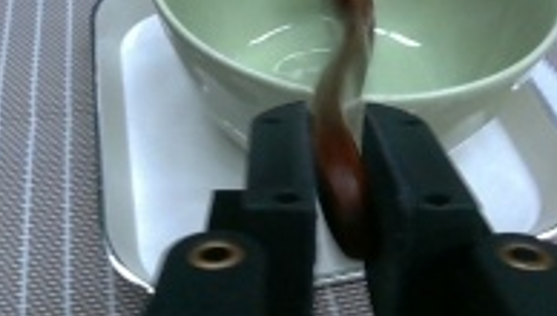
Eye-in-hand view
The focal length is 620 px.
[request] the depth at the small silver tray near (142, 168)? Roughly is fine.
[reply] I'd say 21 centimetres.
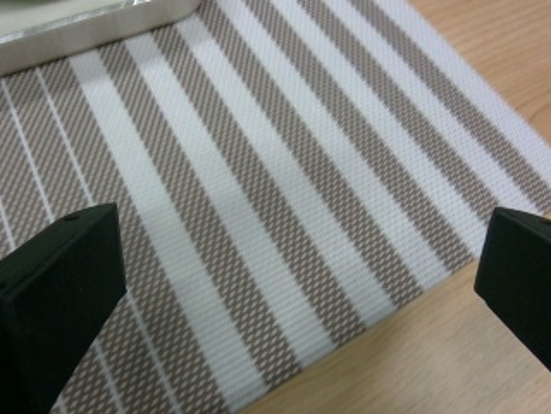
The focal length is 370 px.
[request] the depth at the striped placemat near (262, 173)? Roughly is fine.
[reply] I'd say 13 centimetres.
